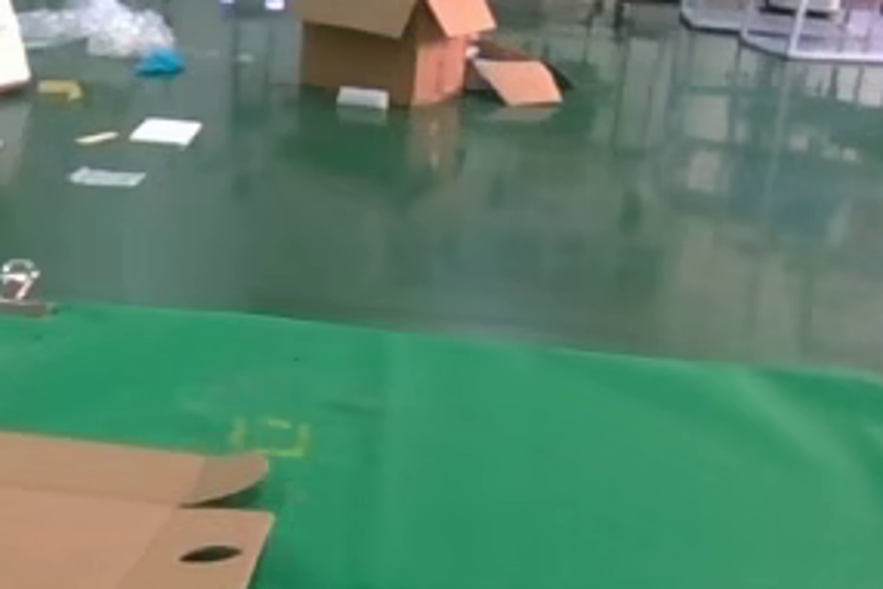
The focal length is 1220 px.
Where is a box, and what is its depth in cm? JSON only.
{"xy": [375, 38], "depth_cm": 411.0}
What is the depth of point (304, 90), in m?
4.228
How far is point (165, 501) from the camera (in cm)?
55.3
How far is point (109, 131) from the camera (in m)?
3.720
